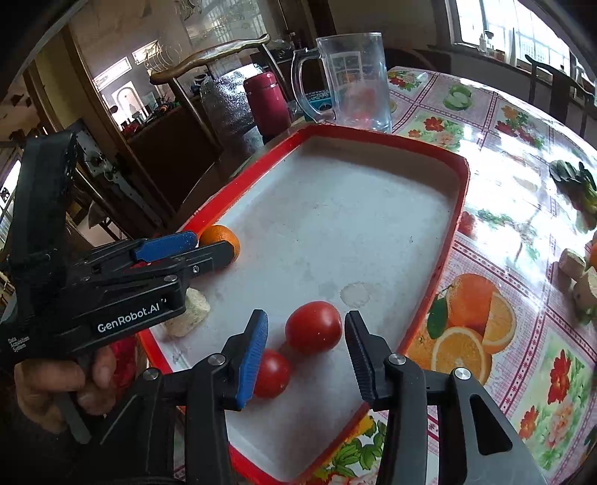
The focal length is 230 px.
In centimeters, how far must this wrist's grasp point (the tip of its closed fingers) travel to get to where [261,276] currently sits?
6.6

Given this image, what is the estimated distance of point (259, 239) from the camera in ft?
0.674

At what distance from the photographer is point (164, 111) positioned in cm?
77.5

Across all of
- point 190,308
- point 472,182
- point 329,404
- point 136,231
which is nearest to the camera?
point 329,404

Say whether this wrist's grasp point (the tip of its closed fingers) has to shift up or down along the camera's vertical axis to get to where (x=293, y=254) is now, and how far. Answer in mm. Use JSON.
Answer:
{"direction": "up", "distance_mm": 38}

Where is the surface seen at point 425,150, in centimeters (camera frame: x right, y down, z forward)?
(12.6, -11.1, 19.8)

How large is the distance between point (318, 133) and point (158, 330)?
28.9 cm

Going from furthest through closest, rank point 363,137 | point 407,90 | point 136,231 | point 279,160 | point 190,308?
point 136,231, point 407,90, point 279,160, point 363,137, point 190,308

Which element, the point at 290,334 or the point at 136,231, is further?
the point at 136,231

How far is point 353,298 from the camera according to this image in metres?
0.153

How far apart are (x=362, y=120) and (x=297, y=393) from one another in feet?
0.986

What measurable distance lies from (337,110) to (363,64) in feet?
0.249

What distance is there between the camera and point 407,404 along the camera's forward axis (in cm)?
5.3

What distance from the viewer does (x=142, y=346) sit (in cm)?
13.2

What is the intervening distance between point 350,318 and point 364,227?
9.8 centimetres

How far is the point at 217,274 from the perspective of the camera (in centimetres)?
19.3

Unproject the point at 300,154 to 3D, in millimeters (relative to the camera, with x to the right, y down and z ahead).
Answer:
(-6, -128, 267)

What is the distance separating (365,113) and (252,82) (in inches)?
9.55

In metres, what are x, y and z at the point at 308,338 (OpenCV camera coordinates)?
(0.002, 0.045, 0.121)

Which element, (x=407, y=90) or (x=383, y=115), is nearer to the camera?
(x=383, y=115)

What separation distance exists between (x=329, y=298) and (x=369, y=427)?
0.092m

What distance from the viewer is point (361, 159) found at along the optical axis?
0.782ft

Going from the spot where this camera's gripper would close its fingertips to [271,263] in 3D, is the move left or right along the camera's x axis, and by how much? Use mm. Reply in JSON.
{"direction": "left", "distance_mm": 28}

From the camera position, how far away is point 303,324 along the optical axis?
0.406 ft

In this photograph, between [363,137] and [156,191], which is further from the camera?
[156,191]

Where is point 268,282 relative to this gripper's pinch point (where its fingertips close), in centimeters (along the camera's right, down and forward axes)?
(-2.9, -1.6, 4.7)

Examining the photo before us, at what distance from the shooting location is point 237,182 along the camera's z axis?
226 millimetres
